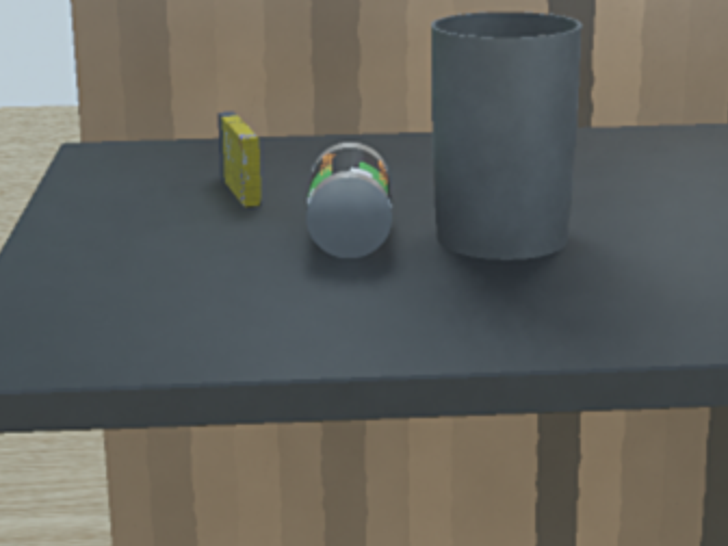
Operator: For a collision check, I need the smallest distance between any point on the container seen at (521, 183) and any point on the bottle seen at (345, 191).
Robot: about 4 cm
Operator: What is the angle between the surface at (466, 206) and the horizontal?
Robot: about 87°
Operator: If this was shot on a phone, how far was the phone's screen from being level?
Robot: about 70°
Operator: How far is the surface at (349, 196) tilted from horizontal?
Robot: about 90°
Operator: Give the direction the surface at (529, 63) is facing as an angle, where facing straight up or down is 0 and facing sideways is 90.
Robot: about 90°
